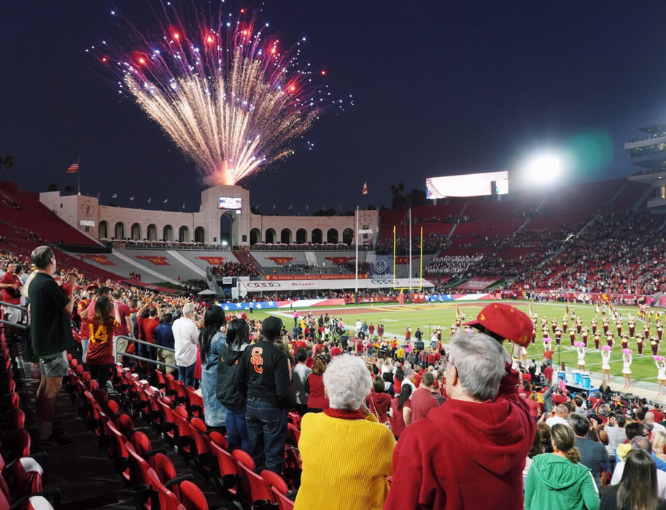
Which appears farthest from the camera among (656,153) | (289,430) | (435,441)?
(656,153)

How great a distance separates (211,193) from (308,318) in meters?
40.0

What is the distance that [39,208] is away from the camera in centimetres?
5559

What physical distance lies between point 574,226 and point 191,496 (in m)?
71.2

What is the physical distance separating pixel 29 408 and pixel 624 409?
11.8 meters

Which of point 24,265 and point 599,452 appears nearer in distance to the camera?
point 599,452

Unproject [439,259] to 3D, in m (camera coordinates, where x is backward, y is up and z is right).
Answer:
(-69.88, -0.58, 15.50)

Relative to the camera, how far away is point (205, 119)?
44.8 m

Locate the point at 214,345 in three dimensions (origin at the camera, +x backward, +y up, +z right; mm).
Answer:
(-5543, -1048, -1372)

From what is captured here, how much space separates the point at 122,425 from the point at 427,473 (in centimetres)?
395

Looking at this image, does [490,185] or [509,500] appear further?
[490,185]

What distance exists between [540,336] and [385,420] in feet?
77.7

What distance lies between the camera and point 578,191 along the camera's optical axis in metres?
74.0

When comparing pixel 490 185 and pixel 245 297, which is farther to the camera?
pixel 490 185

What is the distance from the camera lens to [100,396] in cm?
562

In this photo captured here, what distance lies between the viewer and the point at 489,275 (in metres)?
61.3

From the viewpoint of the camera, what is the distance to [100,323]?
21.1 ft

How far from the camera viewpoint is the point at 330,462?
2500 mm

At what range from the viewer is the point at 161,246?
198 ft

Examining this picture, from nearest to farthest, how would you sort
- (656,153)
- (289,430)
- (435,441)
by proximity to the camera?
(435,441)
(289,430)
(656,153)

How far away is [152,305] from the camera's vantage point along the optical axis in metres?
11.3

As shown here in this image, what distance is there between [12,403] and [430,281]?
60873mm

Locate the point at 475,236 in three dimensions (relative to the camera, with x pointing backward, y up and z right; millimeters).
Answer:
(-72375, 2803, 21548)
